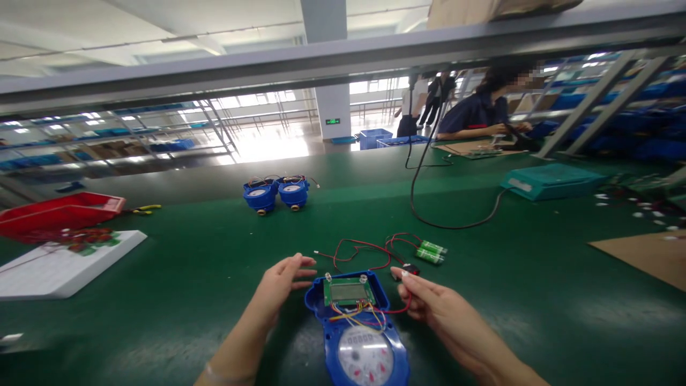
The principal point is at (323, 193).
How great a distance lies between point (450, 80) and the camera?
3.901 metres

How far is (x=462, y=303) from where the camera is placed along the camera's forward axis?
0.210 meters

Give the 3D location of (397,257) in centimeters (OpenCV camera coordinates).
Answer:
(15.9, 18.3, 37.2)

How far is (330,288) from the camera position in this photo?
0.243 metres

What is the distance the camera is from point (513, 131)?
0.837 m

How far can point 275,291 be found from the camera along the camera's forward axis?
0.779 feet

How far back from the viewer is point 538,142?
0.805 m

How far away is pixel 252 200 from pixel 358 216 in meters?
0.332

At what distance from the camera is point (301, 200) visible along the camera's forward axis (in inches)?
21.61

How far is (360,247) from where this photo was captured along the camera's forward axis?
0.407 m

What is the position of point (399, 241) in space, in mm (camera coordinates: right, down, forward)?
(175, 149, 400)

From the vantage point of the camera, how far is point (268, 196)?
55.0 centimetres

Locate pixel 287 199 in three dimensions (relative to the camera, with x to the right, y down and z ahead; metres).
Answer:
(-0.115, 0.023, 0.528)

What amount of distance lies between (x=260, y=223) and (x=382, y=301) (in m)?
0.424
